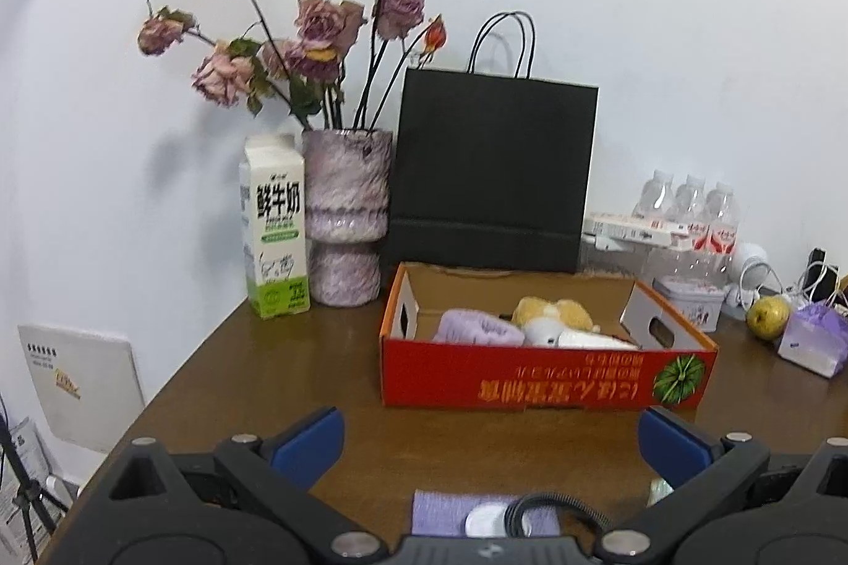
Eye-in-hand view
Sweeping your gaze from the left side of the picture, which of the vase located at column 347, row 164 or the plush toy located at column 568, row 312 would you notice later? the plush toy
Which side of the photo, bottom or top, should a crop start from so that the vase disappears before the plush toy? top
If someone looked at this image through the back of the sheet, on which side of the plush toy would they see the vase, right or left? right
